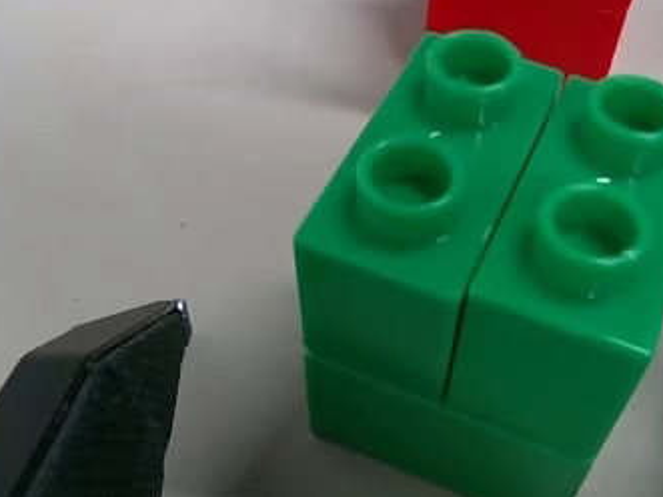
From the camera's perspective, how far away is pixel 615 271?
6.2cm

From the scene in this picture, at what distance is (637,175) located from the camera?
0.074 meters

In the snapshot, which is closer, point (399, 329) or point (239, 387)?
point (399, 329)

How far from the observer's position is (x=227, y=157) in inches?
4.92

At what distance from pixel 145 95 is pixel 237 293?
0.045 m

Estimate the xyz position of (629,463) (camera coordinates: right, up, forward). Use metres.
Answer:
(0.035, -0.025, 0.090)

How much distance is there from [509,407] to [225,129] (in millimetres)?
74

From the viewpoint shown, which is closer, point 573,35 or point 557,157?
point 557,157

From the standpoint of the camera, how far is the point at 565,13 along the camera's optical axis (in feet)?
0.389

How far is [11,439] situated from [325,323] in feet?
0.093

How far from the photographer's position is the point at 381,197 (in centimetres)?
6.7

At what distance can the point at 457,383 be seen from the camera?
0.073m

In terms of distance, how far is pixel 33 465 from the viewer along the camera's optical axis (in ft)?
0.203

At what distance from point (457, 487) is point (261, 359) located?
3.0cm

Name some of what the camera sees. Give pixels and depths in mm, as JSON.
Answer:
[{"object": "green cube", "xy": [499, 271], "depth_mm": 66}]

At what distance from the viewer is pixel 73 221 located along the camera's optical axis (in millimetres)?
117

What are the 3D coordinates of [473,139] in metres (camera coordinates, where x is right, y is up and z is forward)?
(0.014, 0.011, 0.077)

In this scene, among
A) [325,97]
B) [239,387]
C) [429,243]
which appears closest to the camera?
[429,243]
